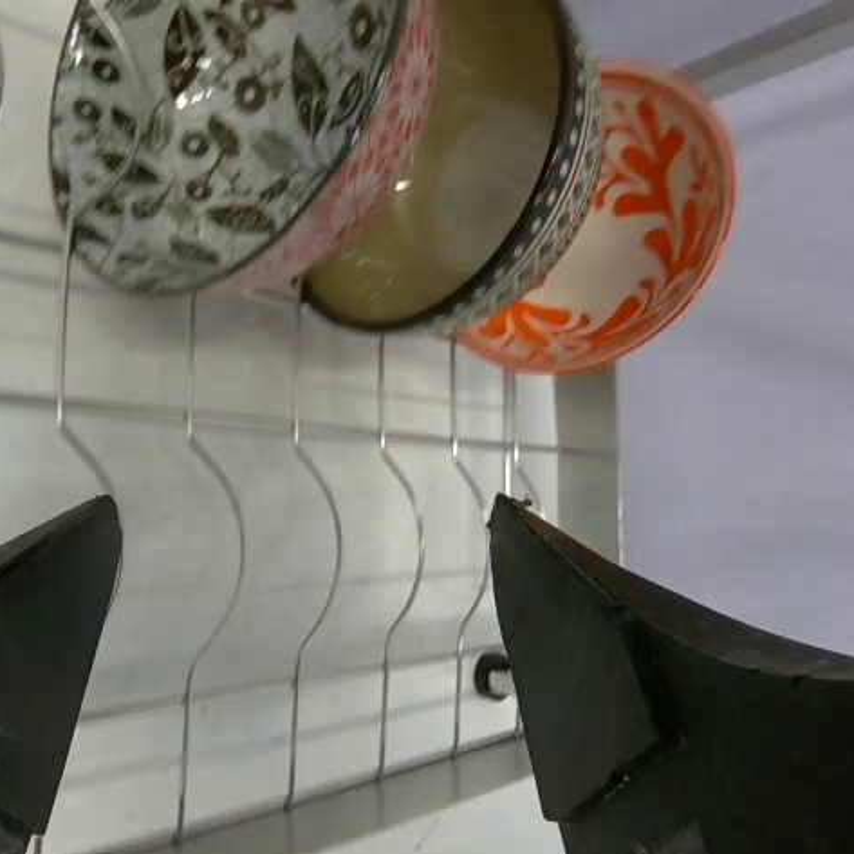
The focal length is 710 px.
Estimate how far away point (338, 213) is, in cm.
15.5
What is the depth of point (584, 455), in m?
0.319
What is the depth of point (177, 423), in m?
0.257
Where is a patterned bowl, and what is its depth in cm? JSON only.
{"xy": [643, 257], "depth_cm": 28.2}
